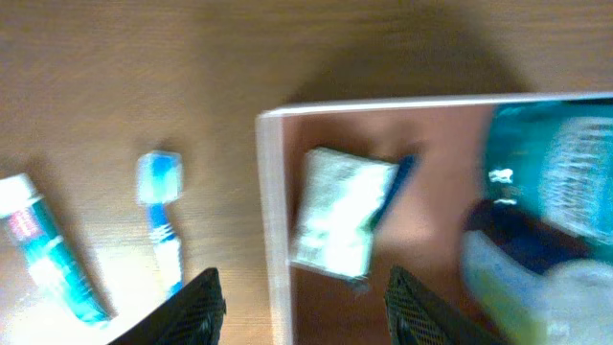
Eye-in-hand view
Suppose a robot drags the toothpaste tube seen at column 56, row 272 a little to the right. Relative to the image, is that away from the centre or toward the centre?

Toward the centre

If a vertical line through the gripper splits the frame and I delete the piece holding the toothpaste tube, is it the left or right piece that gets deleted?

Left

